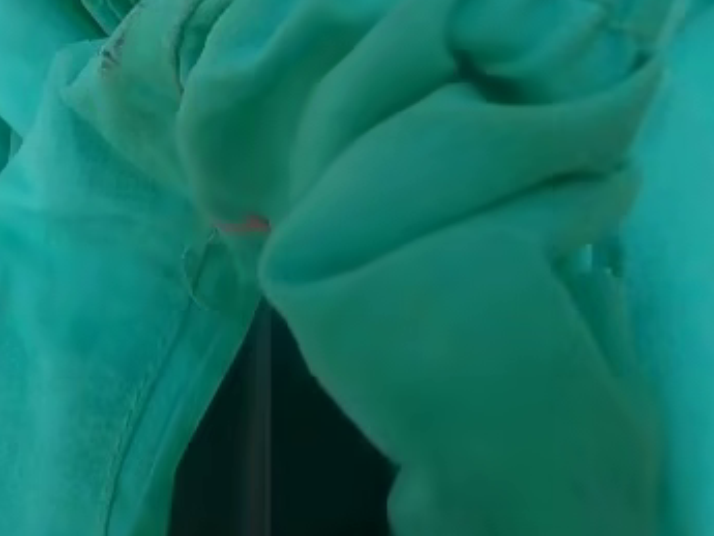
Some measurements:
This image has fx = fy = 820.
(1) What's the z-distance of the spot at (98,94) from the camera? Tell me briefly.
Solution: Approximately 9 cm.
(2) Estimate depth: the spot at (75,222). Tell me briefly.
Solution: Maybe 10 cm.
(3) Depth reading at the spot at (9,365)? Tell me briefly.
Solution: 10 cm, roughly.
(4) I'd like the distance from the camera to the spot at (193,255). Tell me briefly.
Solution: 10 cm, roughly.
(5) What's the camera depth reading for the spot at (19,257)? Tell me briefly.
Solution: 11 cm from the camera.
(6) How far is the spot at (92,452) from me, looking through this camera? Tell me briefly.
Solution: Roughly 10 cm from the viewpoint.
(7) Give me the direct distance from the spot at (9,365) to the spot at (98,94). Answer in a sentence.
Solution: That's roughly 4 cm.
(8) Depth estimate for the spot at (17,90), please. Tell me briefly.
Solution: Depth: 12 cm.
